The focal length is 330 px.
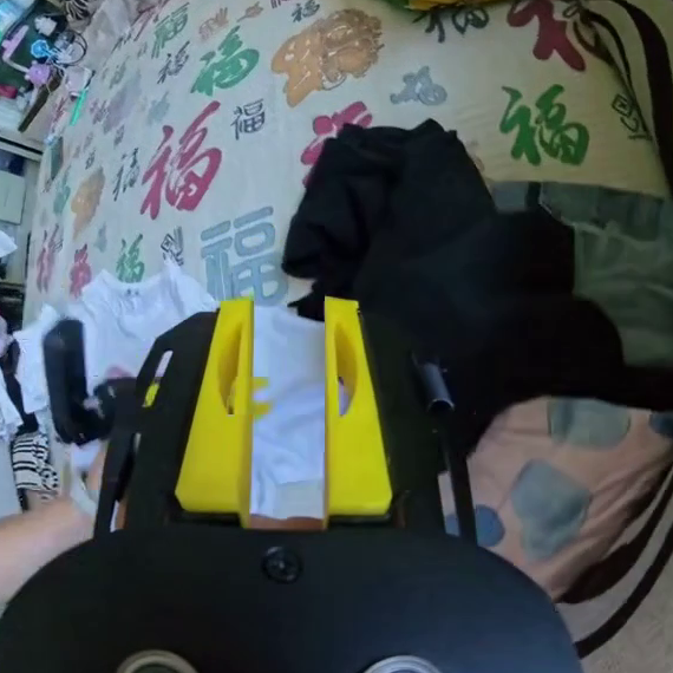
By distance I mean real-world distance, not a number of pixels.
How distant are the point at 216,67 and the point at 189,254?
1.395 ft

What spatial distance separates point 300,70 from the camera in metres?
0.458

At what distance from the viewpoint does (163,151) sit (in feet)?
1.881

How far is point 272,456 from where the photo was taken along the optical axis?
46.2cm

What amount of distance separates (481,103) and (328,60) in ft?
0.862

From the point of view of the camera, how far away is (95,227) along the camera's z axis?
678 mm

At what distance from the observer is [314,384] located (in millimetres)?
438

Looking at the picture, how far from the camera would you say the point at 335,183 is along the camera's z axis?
382 millimetres

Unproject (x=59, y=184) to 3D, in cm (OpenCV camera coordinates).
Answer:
(-95.0, -52.4, 81.9)

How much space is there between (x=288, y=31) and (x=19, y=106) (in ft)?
6.865

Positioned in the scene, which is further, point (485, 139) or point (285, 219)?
point (285, 219)

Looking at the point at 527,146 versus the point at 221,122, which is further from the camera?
the point at 221,122

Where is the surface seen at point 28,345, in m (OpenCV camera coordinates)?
(-0.864, 0.042, 0.686)

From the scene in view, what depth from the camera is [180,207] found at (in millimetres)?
537

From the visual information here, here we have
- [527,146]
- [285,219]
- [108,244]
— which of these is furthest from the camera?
[108,244]

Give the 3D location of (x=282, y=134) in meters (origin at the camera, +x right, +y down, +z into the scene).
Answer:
(-0.077, -0.320, 0.464)

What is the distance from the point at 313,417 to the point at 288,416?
1.49 inches

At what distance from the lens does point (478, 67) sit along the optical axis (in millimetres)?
359

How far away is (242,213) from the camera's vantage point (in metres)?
0.484

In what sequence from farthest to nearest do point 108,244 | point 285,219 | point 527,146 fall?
point 108,244, point 285,219, point 527,146

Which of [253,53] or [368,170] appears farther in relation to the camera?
[253,53]

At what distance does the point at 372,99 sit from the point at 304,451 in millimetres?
510

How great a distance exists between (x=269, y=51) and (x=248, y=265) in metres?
0.435
